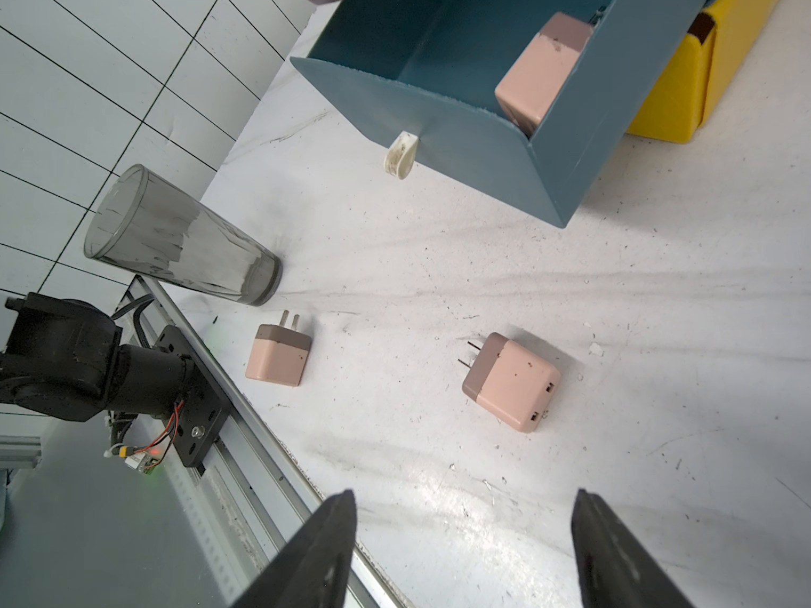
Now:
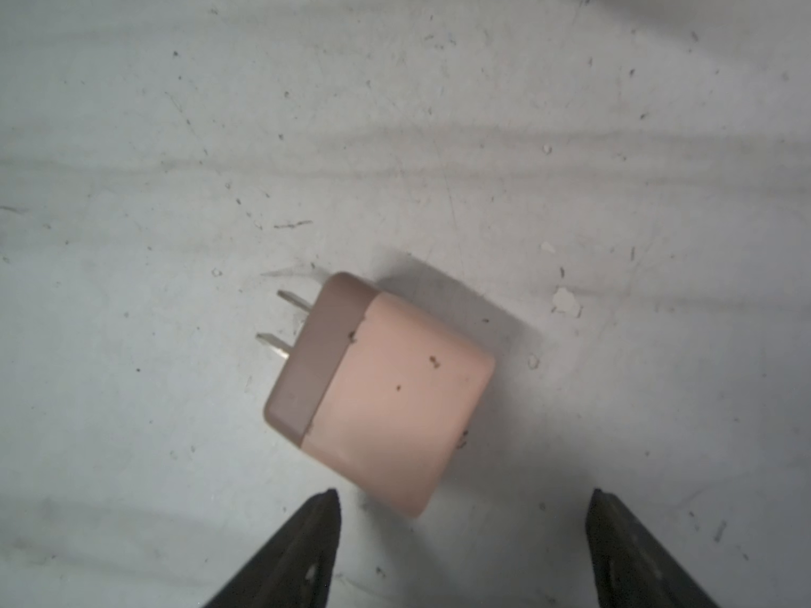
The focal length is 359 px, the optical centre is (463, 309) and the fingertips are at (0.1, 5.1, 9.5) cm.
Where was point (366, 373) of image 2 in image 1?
[503, 368]
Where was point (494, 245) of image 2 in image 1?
[561, 324]
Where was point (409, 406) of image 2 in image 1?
[520, 382]
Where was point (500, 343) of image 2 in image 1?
[564, 368]
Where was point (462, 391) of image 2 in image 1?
[541, 375]
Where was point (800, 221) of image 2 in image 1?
[712, 310]
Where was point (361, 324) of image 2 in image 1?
[502, 350]
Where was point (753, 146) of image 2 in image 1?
[686, 276]
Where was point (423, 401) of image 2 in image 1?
[525, 380]
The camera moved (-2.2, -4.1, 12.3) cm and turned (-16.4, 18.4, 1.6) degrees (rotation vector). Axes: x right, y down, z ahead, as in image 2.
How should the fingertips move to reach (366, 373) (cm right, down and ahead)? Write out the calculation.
Same point in image 1: (503, 368)
Lens distortion: small
Without the rotation = (503, 368) rotated by (16.4, -18.4, -1.6) degrees = (386, 264)
Shift in y = 264 - 373 = -109 px
Pixels from centre = 264 - 309 = -45 px
Depth = (focal length * move down - pixels from centre * move ahead) / shift = (359 * (-4.1) - (-45) * 12.3) / (-109) = (-1471.9 - (-553.5)) / (-109) = -918.4 / (-109) = 8.4 cm
Right of the camera = (x - centre x) * depth / focal length = (366 - 463) * 8.4 / 359 = -2.3 cm
Down from the camera = (y - centre y) * depth / focal length = (373 - 309) * 8.4 / 359 = 1.5 cm
From the fingertips = (right, down, depth) - fingertips = (-2.3, 1.5, 8.4) - (0.1, 5.1, 9.5) = (-2.4, -3.6, -1.1) cm
Would the fingertips close on that exact spot? no
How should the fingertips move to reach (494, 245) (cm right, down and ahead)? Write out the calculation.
Same point in image 1: (561, 324)
Lens distortion: small
Without the rotation = (561, 324) rotated by (16.4, -18.4, -1.6) degrees = (443, 219)
Shift in x = 443 - 494 = -51 px
Pixels from centre = 443 - 463 = -20 px
Depth = (focal length * move right - pixels from centre * move ahead) / shift = (359 * (-2.2) - (-20) * 12.3) / (-51) = (-789.8 - (-246)) / (-51) = -543.8 / (-51) = 10.7 cm
Right of the camera = (x - centre x) * depth / focal length = (494 - 463) * 10.7 / 359 = 0.9 cm
Down from the camera = (y - centre y) * depth / focal length = (245 - 309) * 10.7 / 359 = -1.9 cm
From the fingertips = (right, down, depth) - fingertips = (0.9, -1.9, 10.7) - (0.1, 5.1, 9.5) = (0.8, -7.0, 1.2) cm
Would the fingertips close on that exact spot? no
